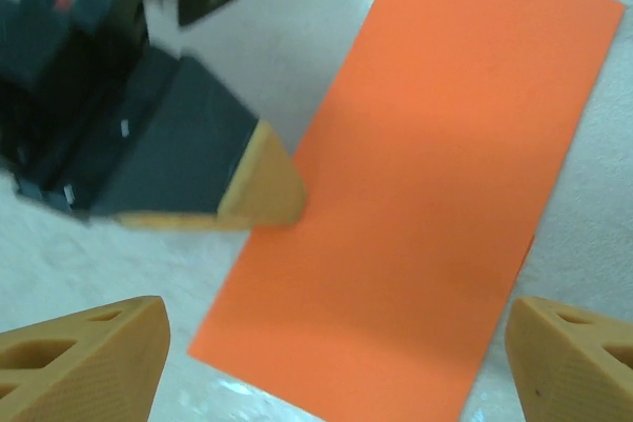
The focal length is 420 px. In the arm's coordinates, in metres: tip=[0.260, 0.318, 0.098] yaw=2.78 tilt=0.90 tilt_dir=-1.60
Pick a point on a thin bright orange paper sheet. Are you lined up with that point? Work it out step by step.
Thin bright orange paper sheet: pixel (359, 312)
Where the gripper would land if lowered vertically: (415, 320)
Gap right in the picture ~ -0.024 m
Gap up in the picture ~ 0.004 m
Picture right, in the arm's axes = (cos(yaw), sin(yaw)) = (cos(2.78), sin(2.78)) = (-0.935, 0.354)
Picture up, in the arm's axes = (-sin(yaw), cos(yaw)) = (-0.354, -0.935)
Move = gap right * picture right + gap up * picture up = -0.024 * (-0.935, 0.354) + 0.004 * (-0.354, -0.935) = (0.021, -0.012) m
Goal = tip + move = (0.260, 0.318) + (0.021, -0.012) = (0.281, 0.306) m
Distance to move = sqrt(0.021**2 + (-0.012)**2) = 0.024 m
Lined up (within 0.02 m)? 0.024 >= 0.02, so no
